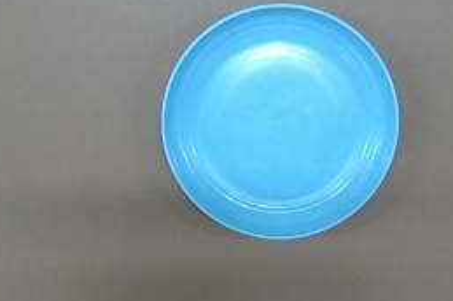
**Question:** Can you estimate how wide the blue plate actually is (inches)?
**Answer:** 7.8

**Question:** What is the depth value of the blue plate (inches)?
**Answer:** 22.9

